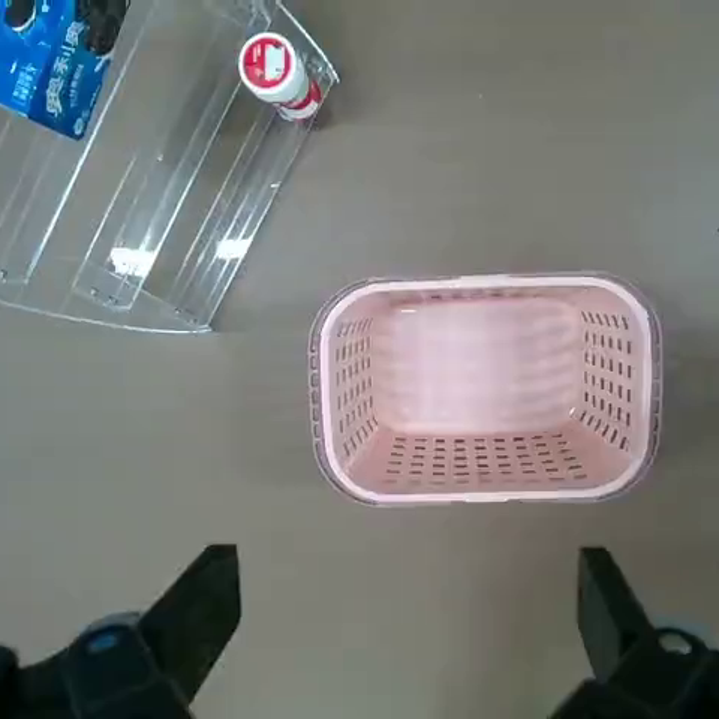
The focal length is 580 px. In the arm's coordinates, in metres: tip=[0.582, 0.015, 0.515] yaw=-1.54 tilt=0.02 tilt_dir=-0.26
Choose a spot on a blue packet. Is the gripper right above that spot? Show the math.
Blue packet: at (36, 56)
Where the gripper would land: (440, 363)
Offset right in the image ≈ -0.265 m
Offset up in the image ≈ 0.232 m
Image right, in the arm's axes = (cos(yaw), sin(yaw)) = (cos(-1.54), sin(-1.54)) = (0.031, -1.000)
Image up, in the arm's axes = (-sin(yaw), cos(yaw)) = (1.000, 0.031)
Move = offset right * image right + offset up * image up = -0.265 * (0.031, -1.000) + 0.232 * (1.000, 0.031) = (0.224, 0.272) m
New position = tip + move = (0.582, 0.015) + (0.224, 0.272) = (0.806, 0.287) m
Length of the move = sqrt(0.224^2 + 0.272^2) = 0.352 m
Lined up (within 0.02 m)? 0.352 >= 0.02, so no
